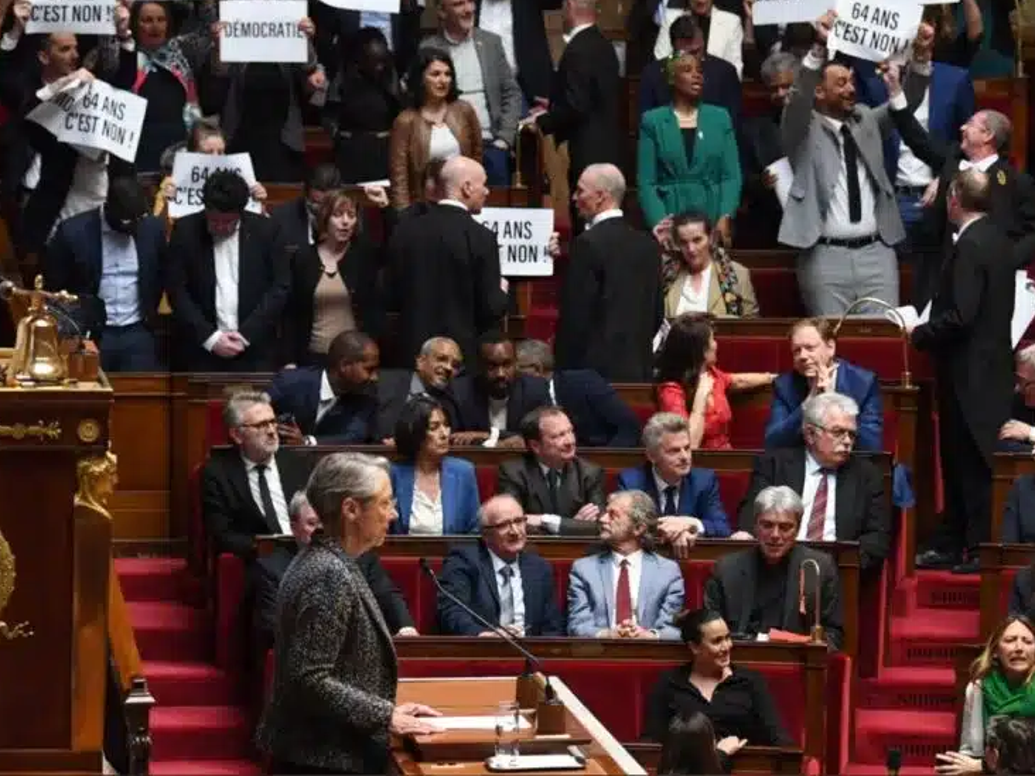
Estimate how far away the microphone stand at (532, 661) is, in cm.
1017.2
